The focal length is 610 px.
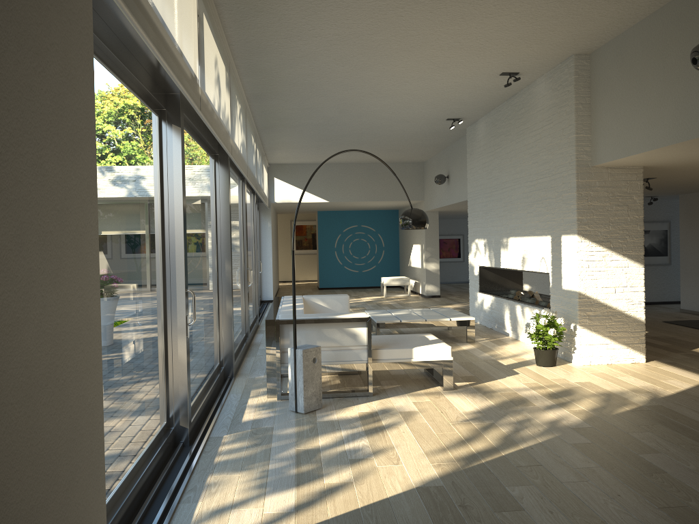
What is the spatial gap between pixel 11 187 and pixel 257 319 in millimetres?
8210

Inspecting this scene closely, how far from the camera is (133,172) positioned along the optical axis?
3146 millimetres

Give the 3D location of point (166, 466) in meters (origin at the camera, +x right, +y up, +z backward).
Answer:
(-1.03, -1.19, -3.40)

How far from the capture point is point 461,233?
1832 centimetres

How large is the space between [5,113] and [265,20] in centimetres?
391

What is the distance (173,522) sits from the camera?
107 inches

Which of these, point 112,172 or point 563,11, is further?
point 563,11

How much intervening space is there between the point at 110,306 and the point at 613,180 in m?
4.99

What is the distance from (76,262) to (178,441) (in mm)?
2449

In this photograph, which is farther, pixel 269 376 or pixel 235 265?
pixel 235 265

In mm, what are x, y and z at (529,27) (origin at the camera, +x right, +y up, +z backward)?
(1529, 1927, -5145)

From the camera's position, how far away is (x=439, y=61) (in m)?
6.04

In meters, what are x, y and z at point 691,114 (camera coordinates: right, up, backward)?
(2.50, 1.02, -4.42)

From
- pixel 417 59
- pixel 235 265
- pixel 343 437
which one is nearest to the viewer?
pixel 343 437

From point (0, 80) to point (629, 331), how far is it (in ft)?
19.7

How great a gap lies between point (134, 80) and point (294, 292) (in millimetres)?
1908

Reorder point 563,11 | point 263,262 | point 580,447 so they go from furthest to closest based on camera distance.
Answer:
point 263,262 > point 563,11 > point 580,447

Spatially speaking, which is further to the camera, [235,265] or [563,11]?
[235,265]

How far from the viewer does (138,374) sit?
3.16 meters

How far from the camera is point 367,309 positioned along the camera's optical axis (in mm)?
11533

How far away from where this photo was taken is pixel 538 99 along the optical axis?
676 centimetres

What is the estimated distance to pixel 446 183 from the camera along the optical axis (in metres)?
11.6

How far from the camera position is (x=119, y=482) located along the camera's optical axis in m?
2.79
